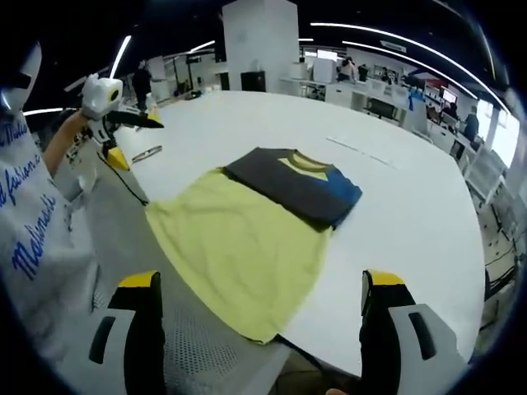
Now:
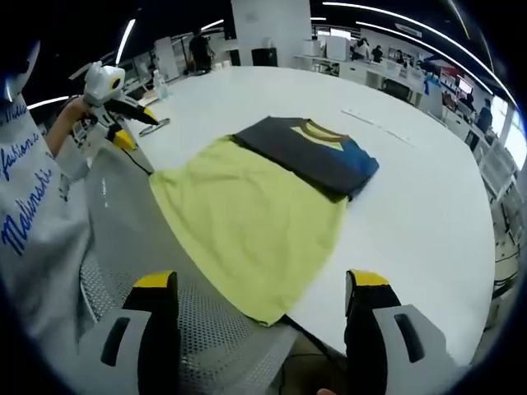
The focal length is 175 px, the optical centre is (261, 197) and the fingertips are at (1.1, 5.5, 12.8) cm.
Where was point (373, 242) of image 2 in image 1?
[357, 266]
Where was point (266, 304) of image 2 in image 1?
[260, 325]
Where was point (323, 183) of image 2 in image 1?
[308, 214]
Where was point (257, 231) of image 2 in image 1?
[248, 261]
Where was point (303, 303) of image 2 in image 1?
[293, 325]
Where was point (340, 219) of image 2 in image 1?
[325, 247]
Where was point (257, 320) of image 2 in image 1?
[252, 339]
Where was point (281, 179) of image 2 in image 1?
[269, 212]
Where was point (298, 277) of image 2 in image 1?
[287, 302]
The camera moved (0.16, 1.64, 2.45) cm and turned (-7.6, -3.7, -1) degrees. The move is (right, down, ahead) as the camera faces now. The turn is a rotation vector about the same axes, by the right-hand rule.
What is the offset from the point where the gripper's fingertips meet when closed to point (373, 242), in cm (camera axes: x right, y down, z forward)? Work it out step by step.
In image 1: (357, 266)
Lens distortion: too large to triangulate
Depth: about 22.2 cm
Right of the camera: about 17.3 cm
Down from the camera: about 6.9 cm
From the fingertips = (right, down, depth) - fingertips = (17.3, 6.9, 22.2) - (1.1, 5.5, 12.8) = (16.2, 1.4, 9.4) cm
Is that point where the fingertips would close? no
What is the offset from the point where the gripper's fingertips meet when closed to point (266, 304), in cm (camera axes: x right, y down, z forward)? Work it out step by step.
In image 1: (260, 325)
Lens distortion: too large to triangulate
Depth: about 18.0 cm
Right of the camera: about 0.6 cm
Down from the camera: about 12.8 cm
From the fingertips = (right, down, depth) - fingertips = (0.6, 12.8, 18.0) - (1.1, 5.5, 12.8) = (-0.5, 7.3, 5.2) cm
Is that point where the fingertips would close? no
